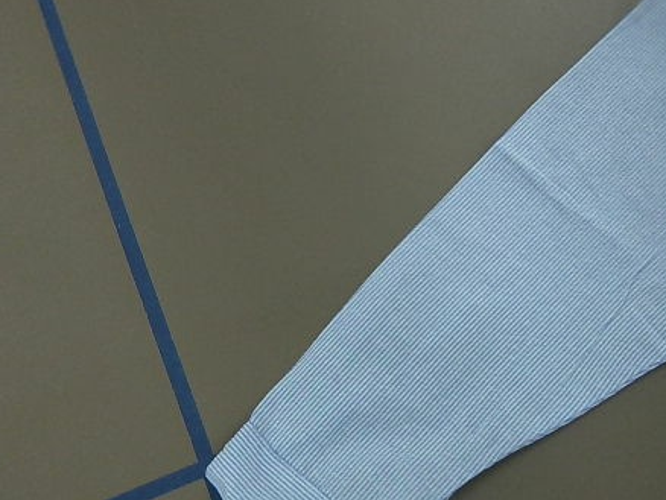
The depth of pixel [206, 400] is 17 in.
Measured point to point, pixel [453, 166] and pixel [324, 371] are 6 in apart.
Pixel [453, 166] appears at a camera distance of 19 in.
